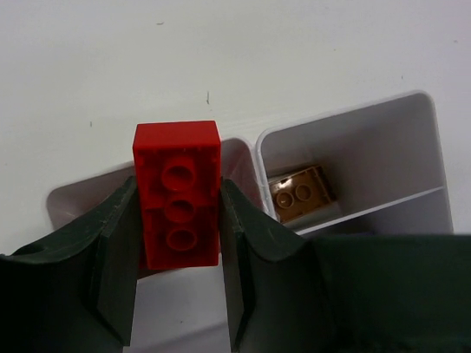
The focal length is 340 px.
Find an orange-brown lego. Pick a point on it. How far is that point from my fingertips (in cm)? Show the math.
Where the fingertips would meet: pixel (181, 187), depth: about 14.9 cm
Orange-brown lego: pixel (300, 192), depth: about 26.0 cm
Ahead = object depth - fingertip depth = 26.0 - 14.9 = 11.1 cm
Right of the fingertips: about 8.6 cm
Down from the fingertips: about 1.8 cm
Distance = sqrt(ahead^2 + right^2 + down^2) = sqrt(11.1^2 + 8.6^2 + 1.8^2) = 14.2 cm
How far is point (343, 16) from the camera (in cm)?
34.8
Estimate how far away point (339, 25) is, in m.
0.344
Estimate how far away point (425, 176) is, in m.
0.183
